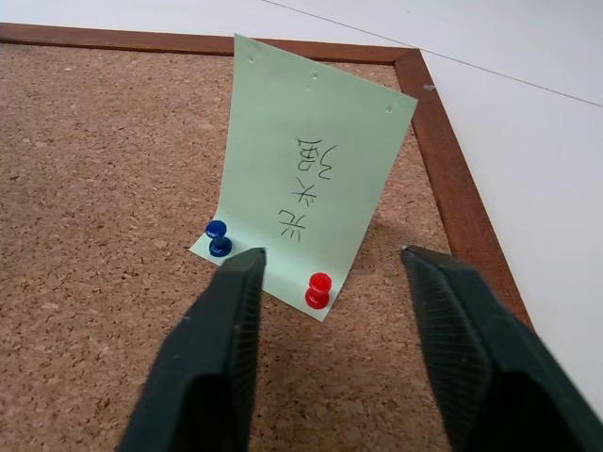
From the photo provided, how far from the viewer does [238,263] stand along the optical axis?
98 millimetres

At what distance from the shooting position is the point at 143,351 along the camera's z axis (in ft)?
0.335

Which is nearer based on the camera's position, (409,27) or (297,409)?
(297,409)

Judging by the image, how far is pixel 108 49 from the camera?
19.7 centimetres

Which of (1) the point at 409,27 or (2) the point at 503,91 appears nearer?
(2) the point at 503,91

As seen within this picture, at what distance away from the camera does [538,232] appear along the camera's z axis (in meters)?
0.150

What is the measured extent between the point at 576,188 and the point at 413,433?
142 millimetres

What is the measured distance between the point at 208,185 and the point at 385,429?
0.101 m

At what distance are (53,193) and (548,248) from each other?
0.191m

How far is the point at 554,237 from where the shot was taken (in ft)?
0.489

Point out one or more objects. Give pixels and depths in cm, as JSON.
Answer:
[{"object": "blue pushpin", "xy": [218, 237], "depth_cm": 11.6}, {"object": "red pushpin", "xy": [319, 288], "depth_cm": 10.6}, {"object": "pale green note", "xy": [316, 180], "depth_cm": 10.9}]

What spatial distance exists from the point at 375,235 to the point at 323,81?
0.060 m

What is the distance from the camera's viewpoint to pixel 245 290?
0.086 metres

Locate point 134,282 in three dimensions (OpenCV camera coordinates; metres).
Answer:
(-0.051, 0.018, 0.114)

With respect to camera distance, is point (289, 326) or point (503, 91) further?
point (503, 91)

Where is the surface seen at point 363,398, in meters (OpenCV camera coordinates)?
(0.018, 0.046, 0.099)

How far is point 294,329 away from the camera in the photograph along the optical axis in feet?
0.359

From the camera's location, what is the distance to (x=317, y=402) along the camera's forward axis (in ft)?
0.320
